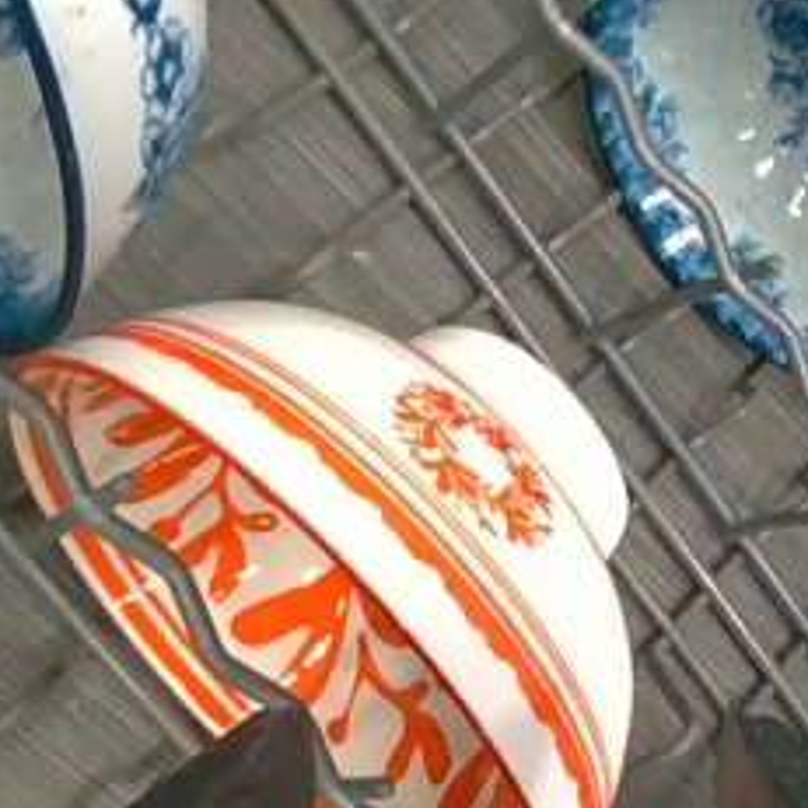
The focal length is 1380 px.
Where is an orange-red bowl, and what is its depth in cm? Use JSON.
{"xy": [376, 561], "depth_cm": 16.0}
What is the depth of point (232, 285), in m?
0.278
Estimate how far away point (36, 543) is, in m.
0.228
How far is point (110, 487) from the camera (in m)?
0.193
